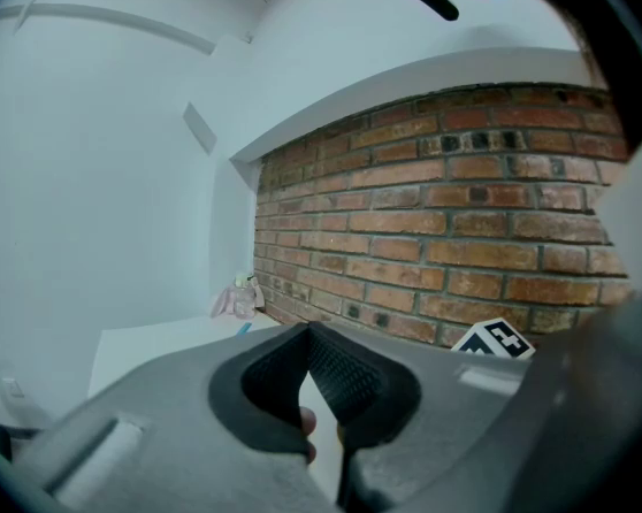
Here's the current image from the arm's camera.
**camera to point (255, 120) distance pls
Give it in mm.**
About 470 mm.

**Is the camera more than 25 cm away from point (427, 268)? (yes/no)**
yes

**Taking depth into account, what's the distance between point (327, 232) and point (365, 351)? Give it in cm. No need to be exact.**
It's about 44 cm.

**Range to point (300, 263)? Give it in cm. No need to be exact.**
It's about 57 cm away.

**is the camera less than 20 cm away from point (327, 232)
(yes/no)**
no

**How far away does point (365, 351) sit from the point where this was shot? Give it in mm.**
Roughly 77 mm.

